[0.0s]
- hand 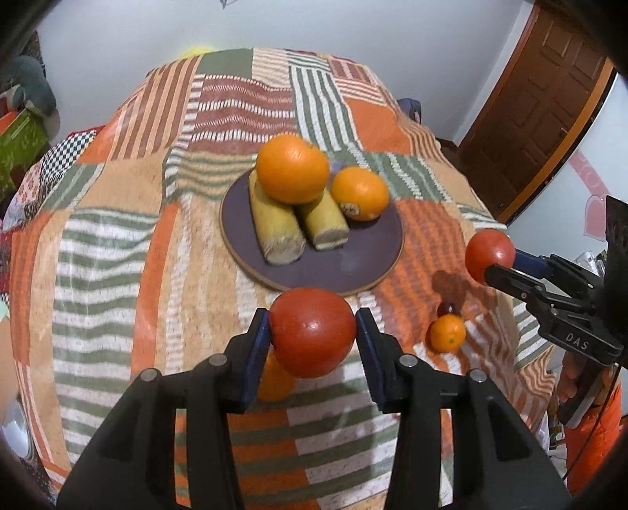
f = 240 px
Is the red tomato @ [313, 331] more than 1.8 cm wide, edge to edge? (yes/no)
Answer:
yes
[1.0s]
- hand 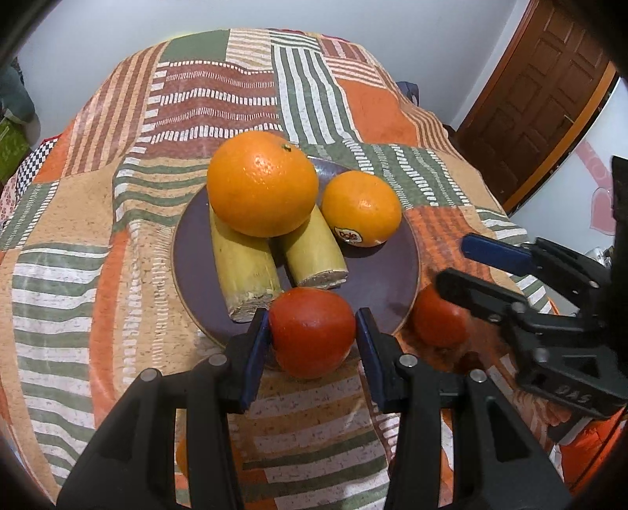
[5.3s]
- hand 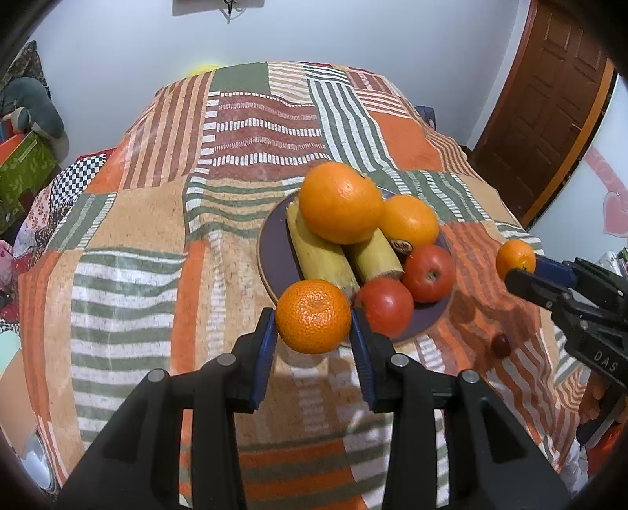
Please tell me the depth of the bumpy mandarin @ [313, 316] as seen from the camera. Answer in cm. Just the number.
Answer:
10.1
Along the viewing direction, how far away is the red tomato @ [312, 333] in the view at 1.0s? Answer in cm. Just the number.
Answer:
9.7
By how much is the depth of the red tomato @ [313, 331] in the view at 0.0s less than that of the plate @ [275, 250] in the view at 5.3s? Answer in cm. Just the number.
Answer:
11.0
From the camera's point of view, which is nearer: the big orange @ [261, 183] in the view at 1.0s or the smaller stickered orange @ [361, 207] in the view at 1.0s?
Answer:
big orange
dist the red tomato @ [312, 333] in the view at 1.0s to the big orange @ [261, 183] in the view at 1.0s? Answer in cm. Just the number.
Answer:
7.4
